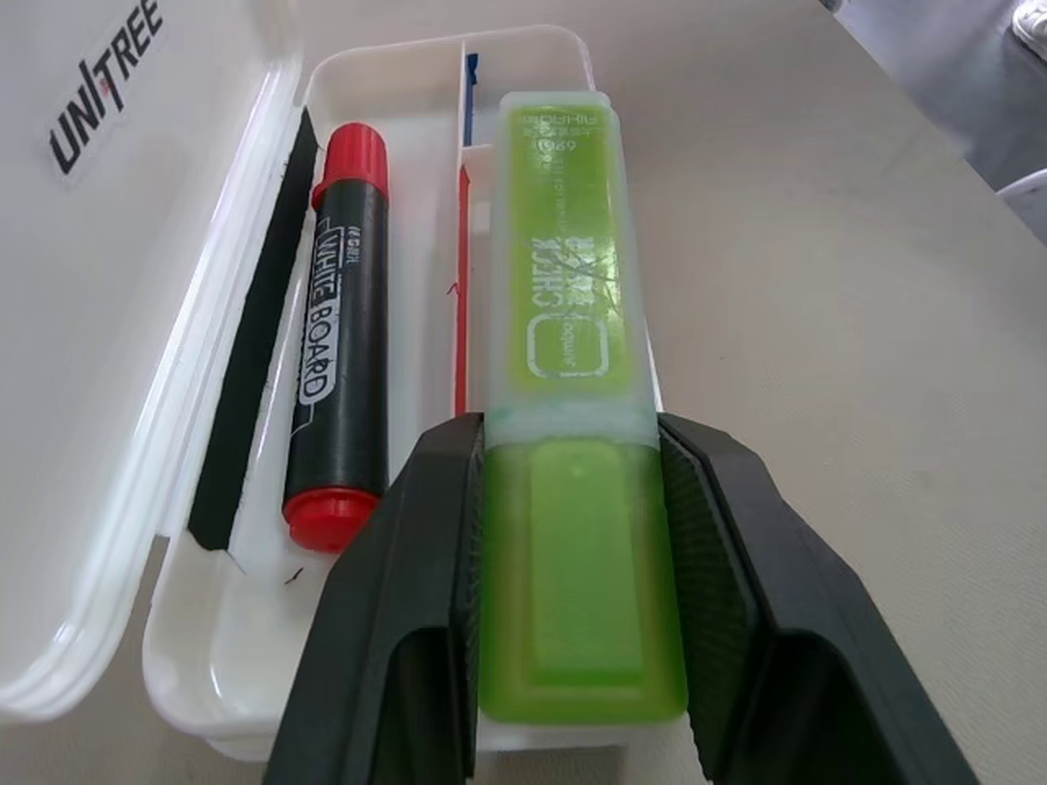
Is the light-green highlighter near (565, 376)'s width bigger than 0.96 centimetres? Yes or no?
Yes

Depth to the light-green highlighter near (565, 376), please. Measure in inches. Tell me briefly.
The light-green highlighter near (565, 376) appears at a camera distance of 3.6 inches.

